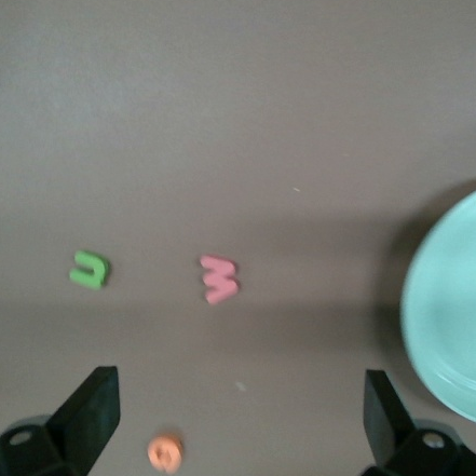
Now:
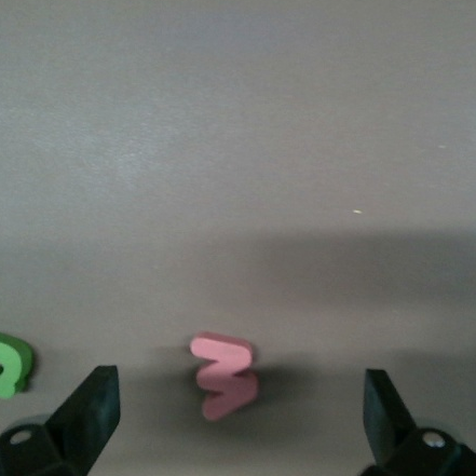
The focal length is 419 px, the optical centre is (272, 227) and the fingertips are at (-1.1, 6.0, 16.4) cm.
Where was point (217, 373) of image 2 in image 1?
[215, 276]
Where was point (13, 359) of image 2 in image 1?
[100, 267]
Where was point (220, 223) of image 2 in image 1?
[219, 194]
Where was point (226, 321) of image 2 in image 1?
[220, 248]
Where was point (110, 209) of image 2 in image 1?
[156, 183]
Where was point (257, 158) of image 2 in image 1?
[241, 157]
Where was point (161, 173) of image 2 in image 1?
[185, 163]
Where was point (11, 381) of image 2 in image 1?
[98, 280]
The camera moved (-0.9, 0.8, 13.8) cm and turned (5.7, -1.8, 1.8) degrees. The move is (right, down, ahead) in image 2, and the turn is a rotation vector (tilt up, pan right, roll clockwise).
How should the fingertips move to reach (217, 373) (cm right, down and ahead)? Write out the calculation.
Match in image 1: (215, 276)
Lens distortion: small
Corrected for the turn = (215, 276) rotated by (-5.7, 1.8, -1.8) degrees = (230, 320)
Disparity in y = 320 - 373 = -53 px
Pixels from centre = 320 - 227 = 93 px
Depth = (focal length * move down - pixels from centre * move ahead) / disparity = (419 * 0.8 - 93 * 13.8) / (-53) = (335.2 - 1283.4) / (-53) = -948.2 / (-53) = 17.9 cm
Right of the camera = (x - centre x) * depth / focal length = (217 - 272) * 17.9 / 419 = -2.3 cm
Down from the camera = (y - centre y) * depth / focal length = (373 - 227) * 17.9 / 419 = 6.2 cm
From the fingertips = (right, down, depth) - fingertips = (-2.3, 6.2, 17.9) - (-1.1, 6.0, 16.4) = (-1.2, 0.2, 1.5) cm
Between the fingers? maybe
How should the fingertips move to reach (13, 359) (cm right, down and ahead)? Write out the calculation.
Match in image 1: (100, 267)
Lens distortion: small
Corrected for the turn = (100, 267) rotated by (-5.7, 1.8, -1.8) degrees = (115, 314)
Disparity in x = 115 - 13 = 102 px
Pixels from centre = 115 - 272 = -157 px
Depth = (focal length * move right - pixels from centre * move ahead) / disparity = (419 * (-0.9) - (-157) * 13.8) / 102 = (-377.1 - (-2166.6)) / 102 = 1789.5 / 102 = 17.5 cm
Right of the camera ≈ -11.0 cm
Down from the camera ≈ 5.6 cm
From the fingertips = (right, down, depth) - fingertips = (-11.0, 5.6, 17.5) - (-1.1, 6.0, 16.4) = (-9.9, -0.4, 1.1) cm
Between the fingers? no
